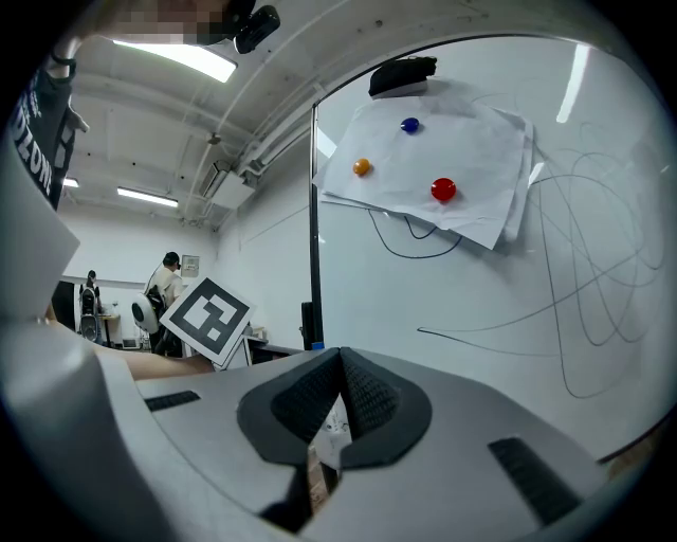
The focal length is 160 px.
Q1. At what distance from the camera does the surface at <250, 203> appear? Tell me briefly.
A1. 2.80 m or so.

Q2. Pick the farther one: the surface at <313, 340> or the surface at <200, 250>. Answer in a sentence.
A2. The surface at <200, 250>, it's more distant.

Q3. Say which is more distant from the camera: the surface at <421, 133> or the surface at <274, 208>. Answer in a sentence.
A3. The surface at <274, 208> is further away.

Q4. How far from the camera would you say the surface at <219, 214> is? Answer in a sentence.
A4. The depth is 3.48 m.

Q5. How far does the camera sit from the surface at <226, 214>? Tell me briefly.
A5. Roughly 3.56 m from the viewpoint.

